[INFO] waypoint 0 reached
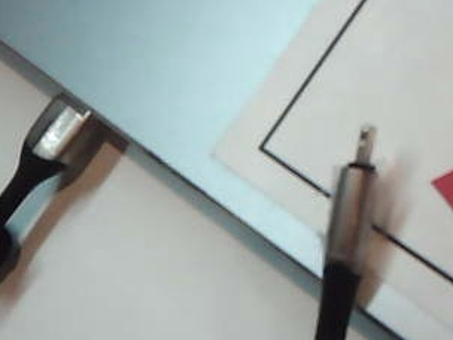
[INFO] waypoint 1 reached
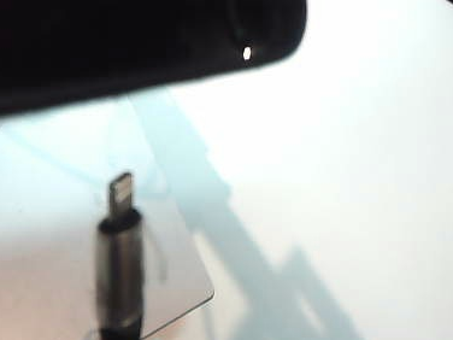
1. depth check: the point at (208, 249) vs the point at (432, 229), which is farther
point at (432, 229)
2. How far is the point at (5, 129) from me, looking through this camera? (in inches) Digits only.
9.3
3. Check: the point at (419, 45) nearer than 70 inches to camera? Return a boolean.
True
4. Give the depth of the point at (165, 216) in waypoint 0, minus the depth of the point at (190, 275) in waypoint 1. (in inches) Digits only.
-4.3
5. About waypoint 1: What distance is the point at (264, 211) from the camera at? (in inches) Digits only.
14.5
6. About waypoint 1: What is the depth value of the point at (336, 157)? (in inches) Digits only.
18.2
